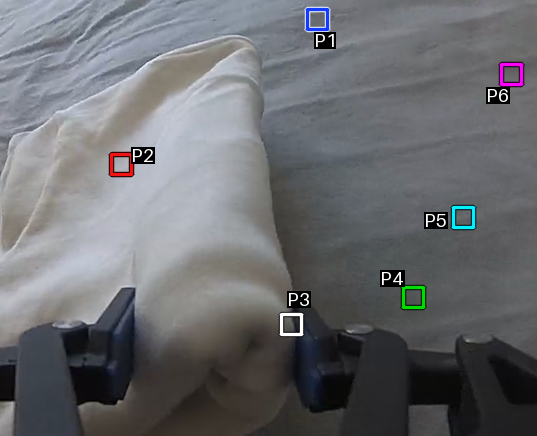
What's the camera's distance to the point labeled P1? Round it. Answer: approximately 16 in
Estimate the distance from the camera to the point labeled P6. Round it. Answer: approximately 12 in
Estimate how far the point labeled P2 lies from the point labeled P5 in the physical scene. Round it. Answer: approximately 6 in
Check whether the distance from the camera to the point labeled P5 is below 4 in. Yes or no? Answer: no
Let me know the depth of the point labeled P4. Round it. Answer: approximately 9 in
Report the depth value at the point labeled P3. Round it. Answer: approximately 5 in
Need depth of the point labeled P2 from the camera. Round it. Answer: approximately 8 in
